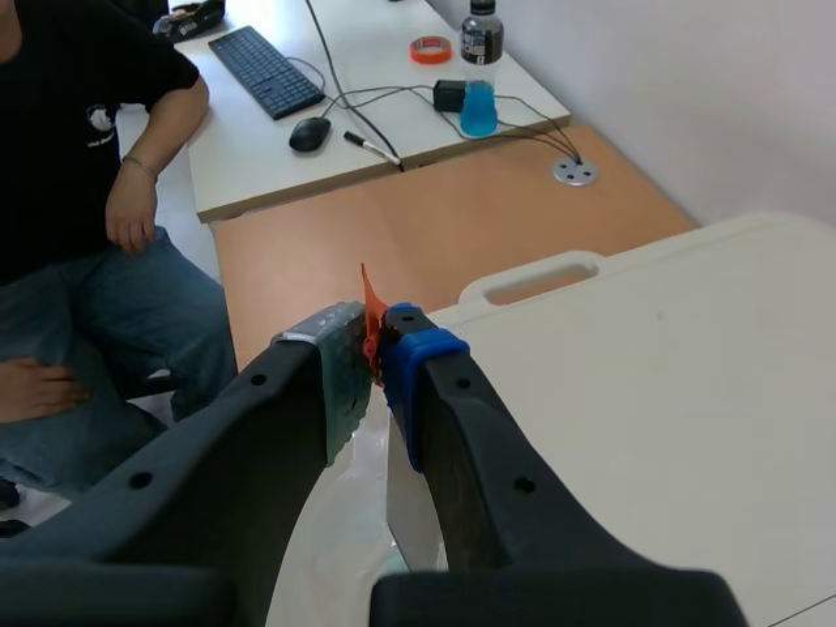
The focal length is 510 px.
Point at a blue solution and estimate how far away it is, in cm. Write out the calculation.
Location: (480, 118)
Edges: (478, 81), (478, 136)
Size in pixels = 136 - 81 = 55 px
True size ≈ 9.1 cm
Depth = focal length · true size / size in pixels = 510 · 9.1 / 55 = 84.4 cm
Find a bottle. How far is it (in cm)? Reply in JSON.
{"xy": [483, 32], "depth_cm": 76.9}
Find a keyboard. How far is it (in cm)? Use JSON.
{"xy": [280, 88], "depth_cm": 102.4}
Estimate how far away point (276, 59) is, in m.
1.094
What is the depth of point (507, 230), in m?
0.783
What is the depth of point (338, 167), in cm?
87.4
